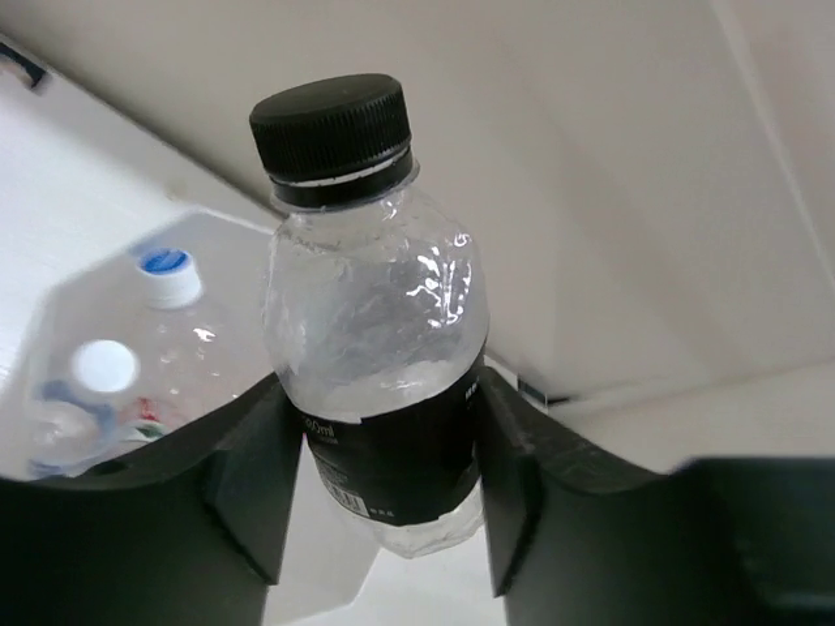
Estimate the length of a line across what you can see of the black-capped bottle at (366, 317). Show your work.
Physical size ≈ 5.3 cm
Edge pixels: (265, 329), (486, 303)
Size in the image = √((486 - 265)² + (329 - 303)²) = 223 px
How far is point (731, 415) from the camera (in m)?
0.909
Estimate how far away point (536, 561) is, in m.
0.074
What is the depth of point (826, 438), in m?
0.794
